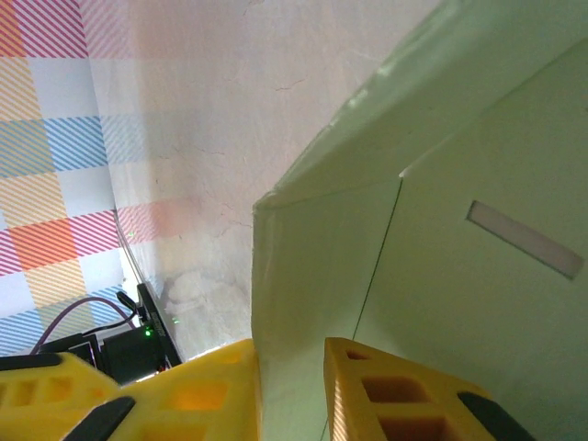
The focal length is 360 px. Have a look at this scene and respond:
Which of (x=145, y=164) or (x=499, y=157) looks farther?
(x=145, y=164)

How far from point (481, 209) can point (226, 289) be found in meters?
0.165

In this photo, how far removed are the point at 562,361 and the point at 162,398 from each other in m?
0.071

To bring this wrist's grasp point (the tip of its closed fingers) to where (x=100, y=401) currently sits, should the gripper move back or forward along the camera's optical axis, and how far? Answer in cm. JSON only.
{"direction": "forward", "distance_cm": 5.5}

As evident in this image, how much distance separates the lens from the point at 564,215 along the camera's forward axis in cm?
5.8

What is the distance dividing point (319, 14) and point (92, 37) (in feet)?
1.480

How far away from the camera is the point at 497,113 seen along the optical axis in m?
0.063

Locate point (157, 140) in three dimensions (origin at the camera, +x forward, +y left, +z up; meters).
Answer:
(0.274, 0.101, 0.062)

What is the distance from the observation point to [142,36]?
0.808 ft

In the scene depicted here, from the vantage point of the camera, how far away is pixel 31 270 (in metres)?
0.639

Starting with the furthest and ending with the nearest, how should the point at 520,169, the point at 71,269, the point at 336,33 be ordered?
the point at 71,269, the point at 336,33, the point at 520,169

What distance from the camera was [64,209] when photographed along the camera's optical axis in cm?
62.6

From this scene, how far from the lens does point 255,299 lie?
0.082m

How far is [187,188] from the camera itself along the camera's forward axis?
0.233 metres

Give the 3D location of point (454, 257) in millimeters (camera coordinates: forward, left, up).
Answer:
(77, -35, -8)

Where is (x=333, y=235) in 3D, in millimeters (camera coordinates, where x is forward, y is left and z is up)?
(83, -10, -3)

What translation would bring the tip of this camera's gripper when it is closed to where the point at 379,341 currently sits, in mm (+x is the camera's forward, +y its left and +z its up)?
(10, -24, 1)

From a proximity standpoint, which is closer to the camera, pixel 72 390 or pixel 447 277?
pixel 447 277

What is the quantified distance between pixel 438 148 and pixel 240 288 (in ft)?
0.461

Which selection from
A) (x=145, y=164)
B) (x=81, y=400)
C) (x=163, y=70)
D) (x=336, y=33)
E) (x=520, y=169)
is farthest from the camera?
(x=145, y=164)

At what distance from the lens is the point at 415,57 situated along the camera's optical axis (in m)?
0.069

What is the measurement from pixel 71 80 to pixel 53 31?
67mm

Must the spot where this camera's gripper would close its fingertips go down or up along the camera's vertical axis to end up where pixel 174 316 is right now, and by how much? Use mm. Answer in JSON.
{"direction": "down", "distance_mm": 63}

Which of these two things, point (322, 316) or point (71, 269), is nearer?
point (322, 316)

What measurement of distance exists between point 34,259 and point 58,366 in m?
0.592

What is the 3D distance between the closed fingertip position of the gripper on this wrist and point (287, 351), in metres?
0.003

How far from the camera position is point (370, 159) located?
7.5cm
